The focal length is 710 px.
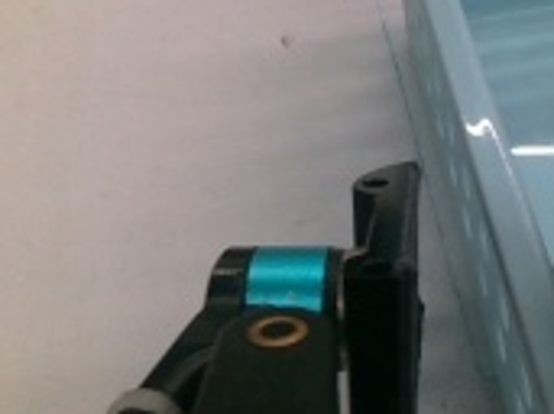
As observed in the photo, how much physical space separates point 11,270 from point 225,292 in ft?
0.448

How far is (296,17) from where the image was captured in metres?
0.244

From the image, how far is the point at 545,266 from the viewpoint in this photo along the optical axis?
0.279 feet

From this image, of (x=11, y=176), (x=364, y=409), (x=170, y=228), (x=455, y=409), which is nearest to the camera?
(x=364, y=409)

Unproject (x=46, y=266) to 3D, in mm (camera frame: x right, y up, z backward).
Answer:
(-60, -16, -206)

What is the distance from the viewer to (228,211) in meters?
0.204

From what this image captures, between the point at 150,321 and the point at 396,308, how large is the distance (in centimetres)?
12.1

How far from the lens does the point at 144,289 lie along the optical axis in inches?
7.68

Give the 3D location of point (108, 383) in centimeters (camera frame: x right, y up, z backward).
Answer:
(-3.9, -4.3, -18.2)

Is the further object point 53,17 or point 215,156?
point 53,17

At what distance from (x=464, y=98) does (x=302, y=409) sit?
5.8 centimetres

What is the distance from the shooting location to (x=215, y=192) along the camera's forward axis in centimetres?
20.8

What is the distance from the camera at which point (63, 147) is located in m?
0.230

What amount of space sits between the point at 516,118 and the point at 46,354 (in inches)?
5.62

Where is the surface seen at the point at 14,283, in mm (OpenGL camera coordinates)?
(-68, -20, -205)

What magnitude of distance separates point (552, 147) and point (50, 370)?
0.146 m

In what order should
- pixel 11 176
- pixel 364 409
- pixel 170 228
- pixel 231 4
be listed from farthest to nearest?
pixel 231 4 > pixel 11 176 > pixel 170 228 > pixel 364 409

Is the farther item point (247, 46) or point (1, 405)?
point (247, 46)

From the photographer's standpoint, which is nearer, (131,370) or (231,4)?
(131,370)

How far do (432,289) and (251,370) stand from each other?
0.117 meters

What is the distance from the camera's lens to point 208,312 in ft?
0.282

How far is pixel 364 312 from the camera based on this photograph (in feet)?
0.257

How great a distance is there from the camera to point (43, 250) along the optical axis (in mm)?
209
